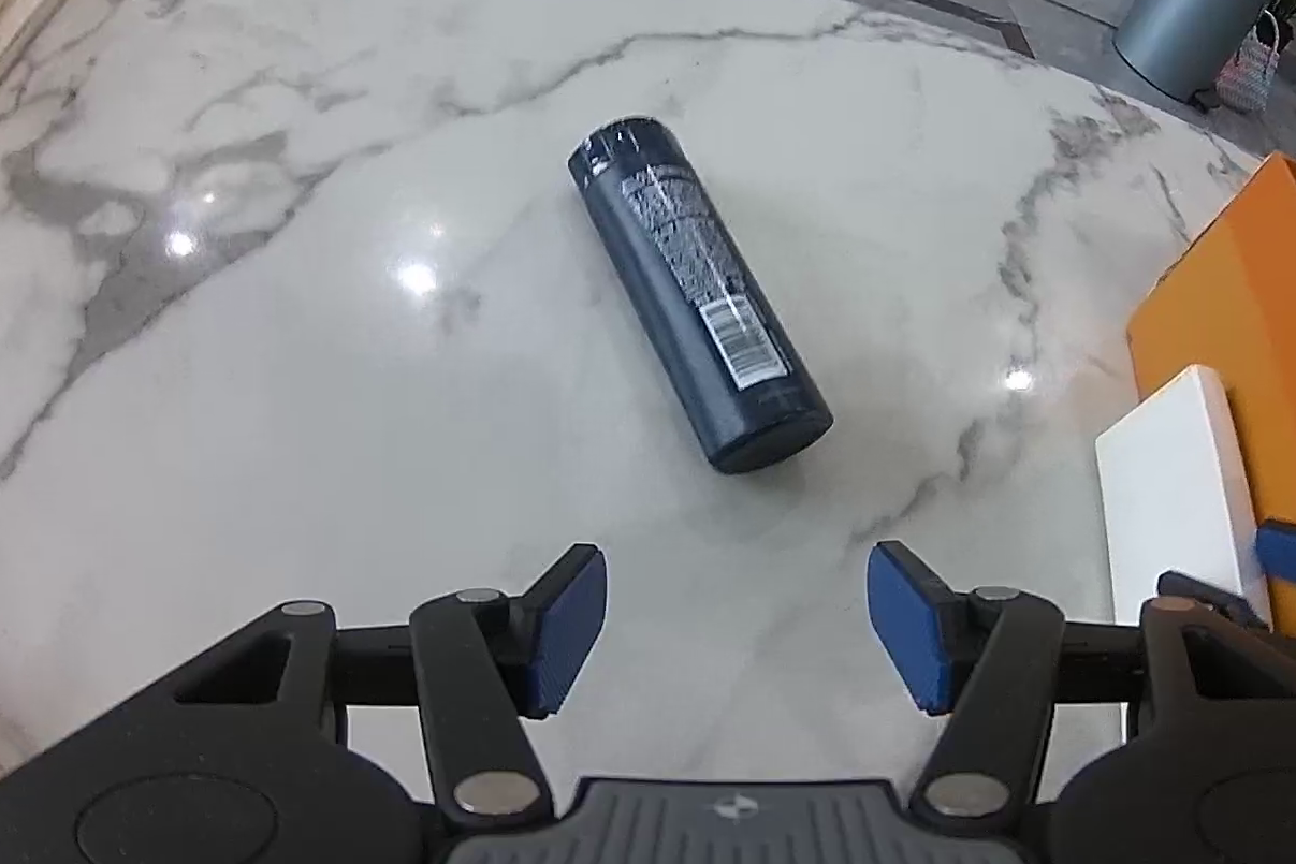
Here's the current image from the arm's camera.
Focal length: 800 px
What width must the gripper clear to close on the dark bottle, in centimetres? About 3.7 cm.
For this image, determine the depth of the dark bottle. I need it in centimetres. About 22.7 cm.
